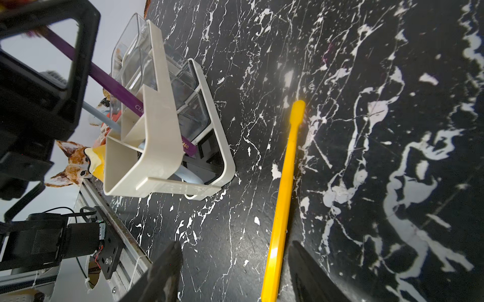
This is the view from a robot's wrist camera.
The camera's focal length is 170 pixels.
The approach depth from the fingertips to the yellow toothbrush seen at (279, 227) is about 48 mm.
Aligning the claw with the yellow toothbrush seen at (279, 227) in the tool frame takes 40 mm right and 38 mm down.
